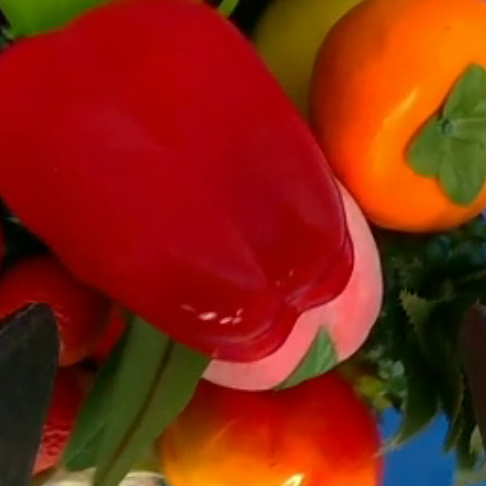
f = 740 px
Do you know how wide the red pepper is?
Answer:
92mm
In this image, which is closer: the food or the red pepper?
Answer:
the red pepper
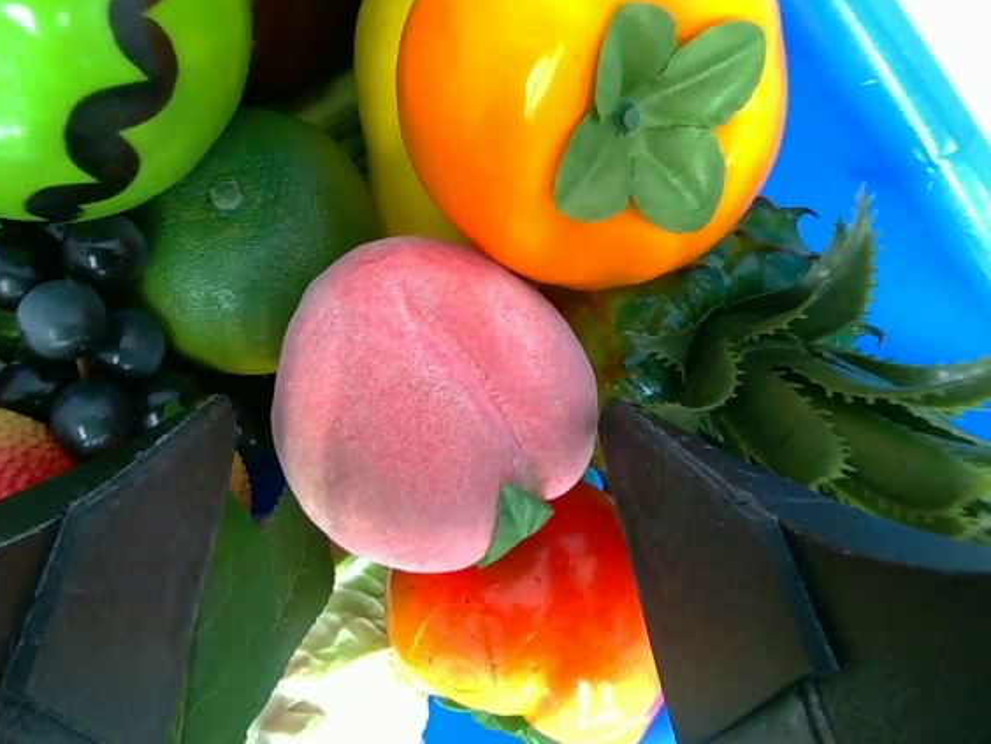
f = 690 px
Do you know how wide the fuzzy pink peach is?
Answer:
68mm
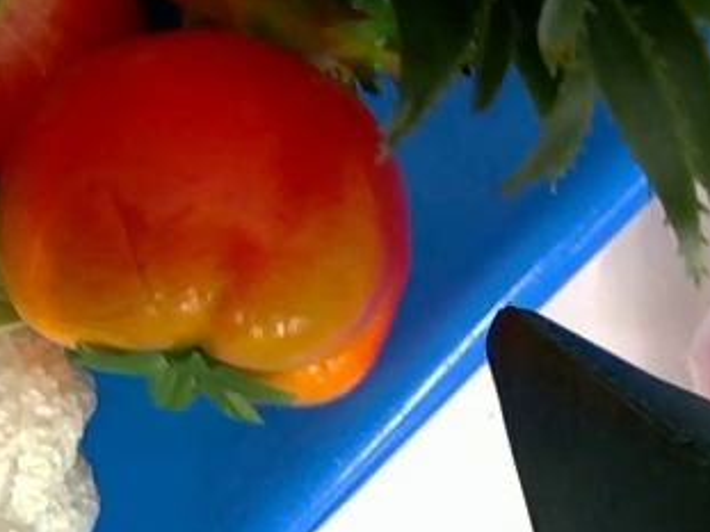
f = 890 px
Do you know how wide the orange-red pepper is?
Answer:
73mm
